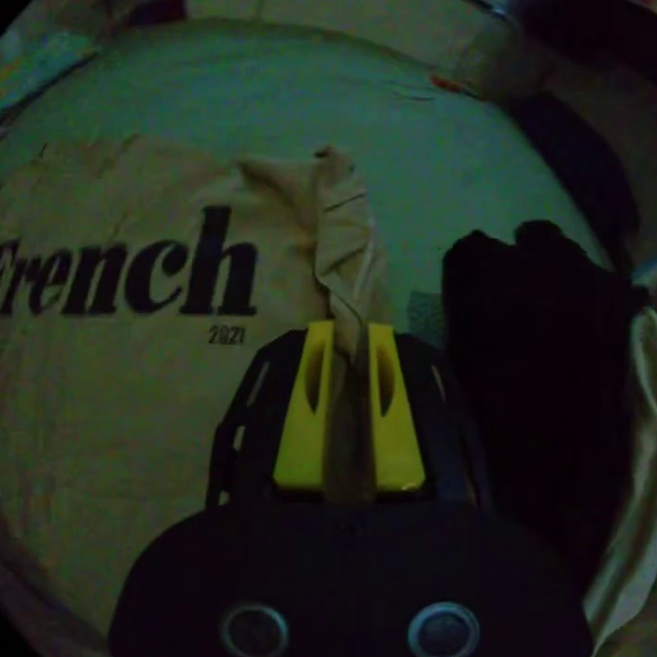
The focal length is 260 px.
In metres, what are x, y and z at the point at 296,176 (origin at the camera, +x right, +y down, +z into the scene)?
(-0.037, -0.163, 0.256)

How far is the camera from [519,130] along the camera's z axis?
76.8 centimetres

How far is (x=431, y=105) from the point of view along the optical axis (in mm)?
565

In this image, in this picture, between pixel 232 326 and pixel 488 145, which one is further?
pixel 488 145

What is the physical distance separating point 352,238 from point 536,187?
70.8 centimetres

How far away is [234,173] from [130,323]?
0.205 metres

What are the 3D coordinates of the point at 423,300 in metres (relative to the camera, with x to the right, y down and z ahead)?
(0.107, -0.032, 0.281)

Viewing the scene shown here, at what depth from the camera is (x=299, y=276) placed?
25.6 cm

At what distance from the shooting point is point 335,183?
26.5 centimetres

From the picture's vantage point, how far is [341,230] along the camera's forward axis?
0.852 feet

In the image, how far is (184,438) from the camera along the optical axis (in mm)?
190

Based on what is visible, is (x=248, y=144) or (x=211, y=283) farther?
(x=248, y=144)

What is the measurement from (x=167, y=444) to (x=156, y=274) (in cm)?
16.0

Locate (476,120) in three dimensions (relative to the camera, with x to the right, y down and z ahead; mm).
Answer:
(474, -711, 626)

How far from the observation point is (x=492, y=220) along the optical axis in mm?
384

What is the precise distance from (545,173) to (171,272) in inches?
44.07

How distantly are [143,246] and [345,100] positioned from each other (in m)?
0.524

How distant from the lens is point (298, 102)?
1.352ft

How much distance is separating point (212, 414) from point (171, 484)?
72mm

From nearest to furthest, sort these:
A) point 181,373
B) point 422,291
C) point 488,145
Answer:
1. point 181,373
2. point 422,291
3. point 488,145

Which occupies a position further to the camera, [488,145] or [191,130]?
[488,145]

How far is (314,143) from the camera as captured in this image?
14.11 inches

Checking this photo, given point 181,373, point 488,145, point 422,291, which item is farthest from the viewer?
point 488,145
